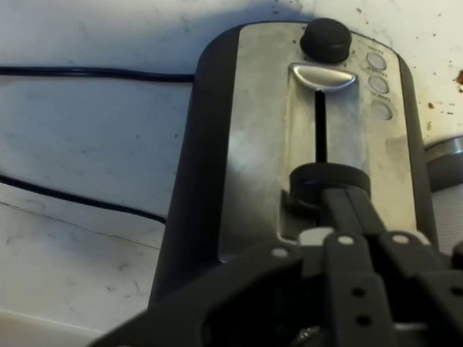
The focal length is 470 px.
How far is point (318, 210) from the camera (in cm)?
19.7
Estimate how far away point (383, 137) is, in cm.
23.4
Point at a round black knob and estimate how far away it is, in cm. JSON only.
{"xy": [327, 37], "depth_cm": 25.5}
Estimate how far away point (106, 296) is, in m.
0.49
